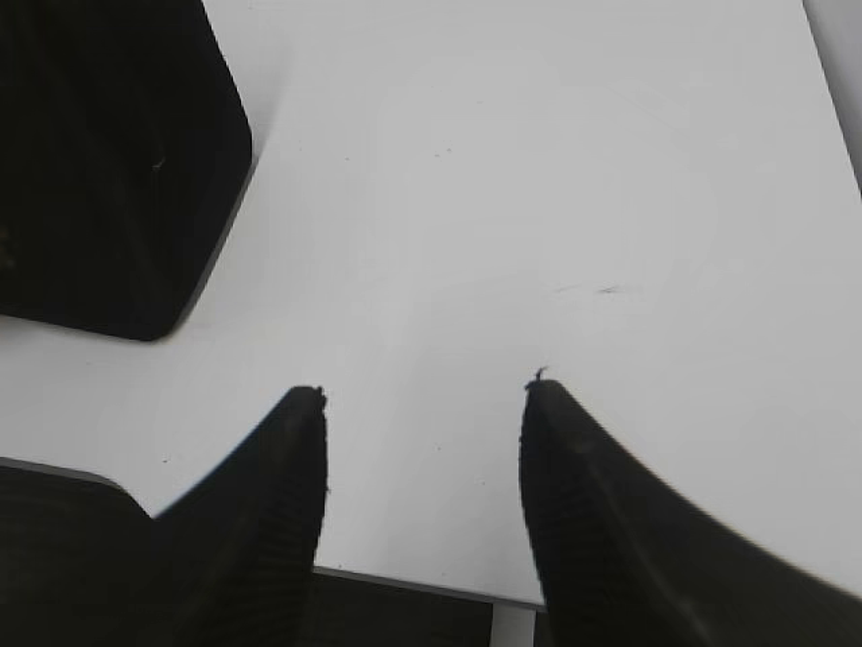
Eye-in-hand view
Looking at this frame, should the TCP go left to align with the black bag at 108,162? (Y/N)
Y
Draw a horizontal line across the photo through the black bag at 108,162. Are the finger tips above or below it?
below
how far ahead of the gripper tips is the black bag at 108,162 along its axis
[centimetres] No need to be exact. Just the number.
24
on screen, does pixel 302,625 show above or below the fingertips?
below
